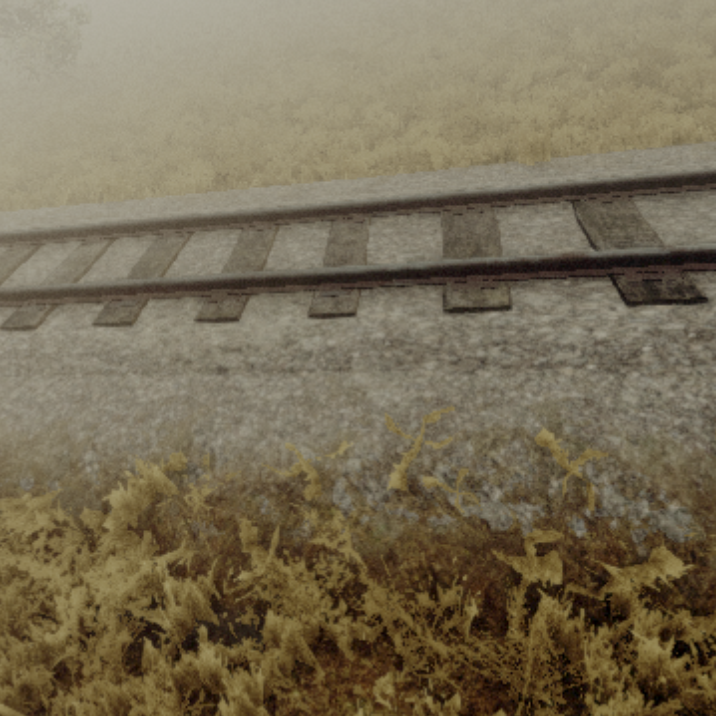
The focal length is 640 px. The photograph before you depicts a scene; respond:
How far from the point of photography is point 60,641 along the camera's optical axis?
12.7 ft

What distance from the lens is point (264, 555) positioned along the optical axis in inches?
172

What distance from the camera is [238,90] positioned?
51.1ft

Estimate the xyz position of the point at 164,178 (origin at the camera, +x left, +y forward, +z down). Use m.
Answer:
(3.41, 10.56, -3.16)

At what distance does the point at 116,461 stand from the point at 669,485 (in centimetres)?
376

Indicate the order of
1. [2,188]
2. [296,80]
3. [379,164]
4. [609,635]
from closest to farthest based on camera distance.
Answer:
[609,635] → [379,164] → [2,188] → [296,80]

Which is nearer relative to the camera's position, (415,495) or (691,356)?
(415,495)

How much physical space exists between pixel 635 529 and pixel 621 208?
3.57m

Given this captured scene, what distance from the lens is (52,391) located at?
17.9 ft

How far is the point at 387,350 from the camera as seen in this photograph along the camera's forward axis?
534cm

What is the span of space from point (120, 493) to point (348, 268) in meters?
2.80

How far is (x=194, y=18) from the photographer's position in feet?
93.1

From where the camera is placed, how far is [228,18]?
84.7 feet

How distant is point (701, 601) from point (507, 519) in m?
1.05

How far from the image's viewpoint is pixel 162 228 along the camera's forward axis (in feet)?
24.6

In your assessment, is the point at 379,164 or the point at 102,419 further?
the point at 379,164

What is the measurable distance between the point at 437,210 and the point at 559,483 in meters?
3.58

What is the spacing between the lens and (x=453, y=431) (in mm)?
4676

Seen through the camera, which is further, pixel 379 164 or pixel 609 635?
pixel 379 164

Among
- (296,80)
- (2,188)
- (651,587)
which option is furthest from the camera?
(296,80)

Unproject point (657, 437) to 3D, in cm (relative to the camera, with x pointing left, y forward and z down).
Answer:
(-186, 449, 47)

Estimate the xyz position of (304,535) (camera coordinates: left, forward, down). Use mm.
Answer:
(394, 4455, 1175)

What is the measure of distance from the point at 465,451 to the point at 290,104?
9.61 m
